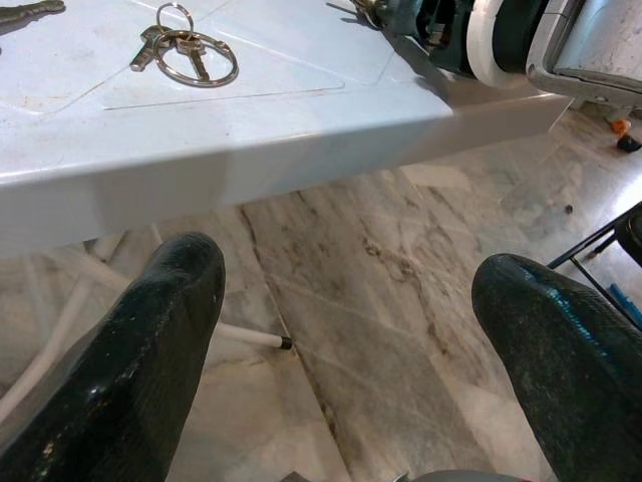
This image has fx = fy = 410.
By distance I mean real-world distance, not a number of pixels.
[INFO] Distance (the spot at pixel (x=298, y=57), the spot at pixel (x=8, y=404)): 74.7 cm.
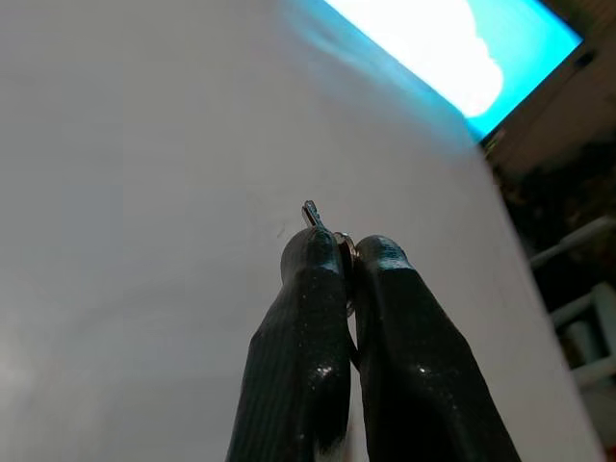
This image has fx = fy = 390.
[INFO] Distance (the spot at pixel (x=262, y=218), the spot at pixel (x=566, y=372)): 22.5 cm.
